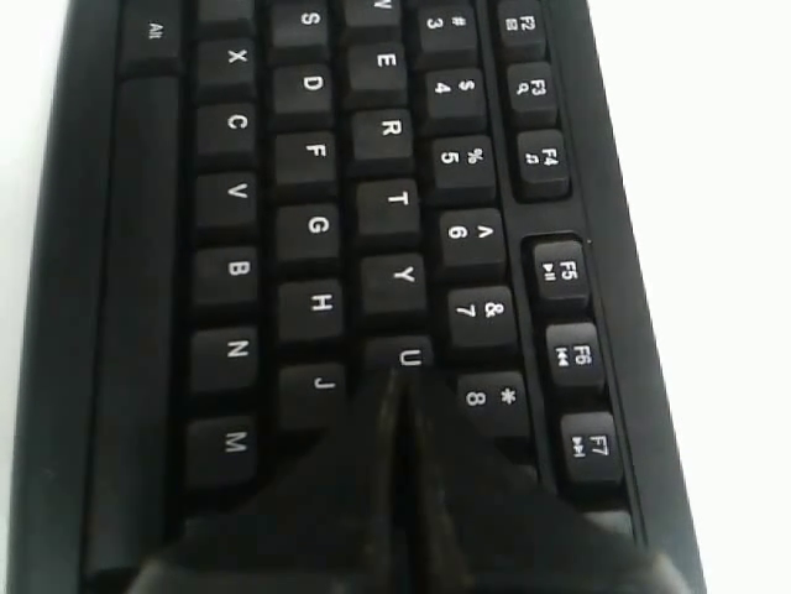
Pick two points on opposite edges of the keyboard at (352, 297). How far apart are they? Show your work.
Actual size ≈ 14.0 cm
Opposite edges: (31, 297), (644, 297)
Apparent size = 644 − 31 = 613 px
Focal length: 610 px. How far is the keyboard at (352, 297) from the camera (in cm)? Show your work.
Distance = focal length × actual size ÷ apparent size = 610 × 14.0 ÷ 613 = 13.9 cm
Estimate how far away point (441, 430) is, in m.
0.089
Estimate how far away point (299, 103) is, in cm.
14.9
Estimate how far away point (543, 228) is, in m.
0.141
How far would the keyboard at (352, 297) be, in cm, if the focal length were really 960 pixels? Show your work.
Distance = focal length × actual size ÷ apparent size = 960 × 14.0 ÷ 613 = 21.9 cm
